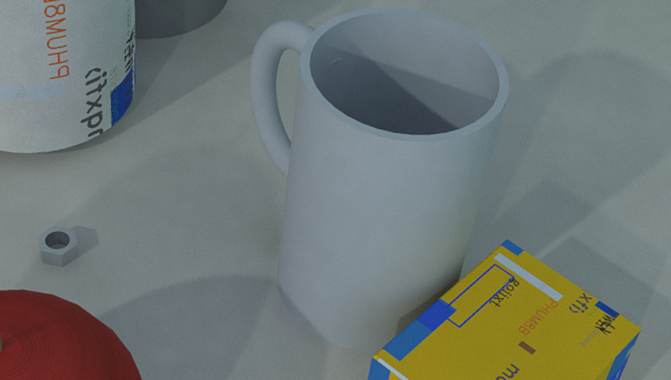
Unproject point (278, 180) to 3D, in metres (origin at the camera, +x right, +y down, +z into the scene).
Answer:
(-0.022, -0.004, 0.483)

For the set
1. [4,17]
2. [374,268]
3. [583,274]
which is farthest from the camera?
[583,274]

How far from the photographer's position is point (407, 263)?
39.6 cm

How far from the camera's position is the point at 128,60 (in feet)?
1.57

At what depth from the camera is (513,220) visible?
0.48 m

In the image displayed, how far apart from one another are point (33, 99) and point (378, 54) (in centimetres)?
13.2

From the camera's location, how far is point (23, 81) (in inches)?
17.55

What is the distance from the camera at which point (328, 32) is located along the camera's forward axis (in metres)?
0.39

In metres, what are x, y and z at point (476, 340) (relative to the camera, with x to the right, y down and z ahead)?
(0.045, 0.048, 0.393)

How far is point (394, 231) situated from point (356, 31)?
69mm

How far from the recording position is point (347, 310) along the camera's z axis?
41.3 centimetres

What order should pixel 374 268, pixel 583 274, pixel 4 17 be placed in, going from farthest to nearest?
1. pixel 583 274
2. pixel 4 17
3. pixel 374 268

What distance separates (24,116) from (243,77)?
10.4 centimetres

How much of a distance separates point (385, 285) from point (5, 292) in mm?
123

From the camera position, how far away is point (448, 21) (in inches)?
15.81

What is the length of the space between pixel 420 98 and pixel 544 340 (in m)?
0.09

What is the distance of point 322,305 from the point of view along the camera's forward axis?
41.8 centimetres

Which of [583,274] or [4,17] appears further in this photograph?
[583,274]

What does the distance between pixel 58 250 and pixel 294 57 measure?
0.501 ft

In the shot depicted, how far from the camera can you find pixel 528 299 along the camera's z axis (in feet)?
1.34

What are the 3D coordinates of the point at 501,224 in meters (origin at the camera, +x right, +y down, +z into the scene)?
(0.064, 0.013, 0.478)

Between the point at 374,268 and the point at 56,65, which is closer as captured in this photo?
the point at 374,268
